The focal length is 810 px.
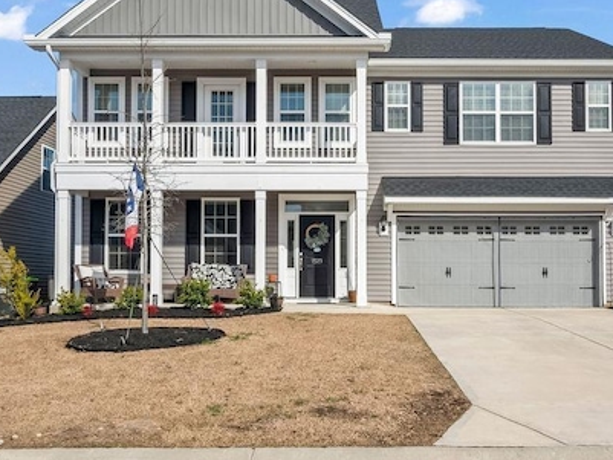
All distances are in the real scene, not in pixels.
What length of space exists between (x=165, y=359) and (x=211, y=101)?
32.3ft

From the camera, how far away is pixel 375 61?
19.3 m

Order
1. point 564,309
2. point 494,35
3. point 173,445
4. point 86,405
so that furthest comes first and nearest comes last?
1. point 494,35
2. point 564,309
3. point 86,405
4. point 173,445

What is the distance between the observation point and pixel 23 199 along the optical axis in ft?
73.7

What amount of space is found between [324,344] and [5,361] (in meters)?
4.43

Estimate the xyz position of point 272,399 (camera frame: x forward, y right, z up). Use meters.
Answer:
(8.92, -0.36, -1.84)

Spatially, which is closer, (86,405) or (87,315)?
(86,405)

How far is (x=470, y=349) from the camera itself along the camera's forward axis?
39.2 feet

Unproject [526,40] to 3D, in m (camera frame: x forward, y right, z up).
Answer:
(20.87, 5.80, 5.00)

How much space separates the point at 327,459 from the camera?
6889 mm

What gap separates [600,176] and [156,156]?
10507 mm

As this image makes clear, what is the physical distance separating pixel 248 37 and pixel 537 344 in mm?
9361

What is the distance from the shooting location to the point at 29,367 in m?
10.9

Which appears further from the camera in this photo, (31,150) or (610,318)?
(31,150)

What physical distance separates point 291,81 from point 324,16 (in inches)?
78.1

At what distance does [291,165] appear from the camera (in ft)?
58.4

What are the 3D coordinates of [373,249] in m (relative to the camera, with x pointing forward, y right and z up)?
(19.37, 1.61, -0.47)

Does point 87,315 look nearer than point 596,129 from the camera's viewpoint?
Yes

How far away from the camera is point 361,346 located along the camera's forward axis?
39.8ft

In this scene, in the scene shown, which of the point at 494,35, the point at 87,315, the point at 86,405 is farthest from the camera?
the point at 494,35

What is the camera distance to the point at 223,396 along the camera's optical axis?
9084 millimetres

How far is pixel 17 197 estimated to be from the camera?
22052mm

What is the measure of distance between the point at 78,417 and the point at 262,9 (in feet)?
40.0
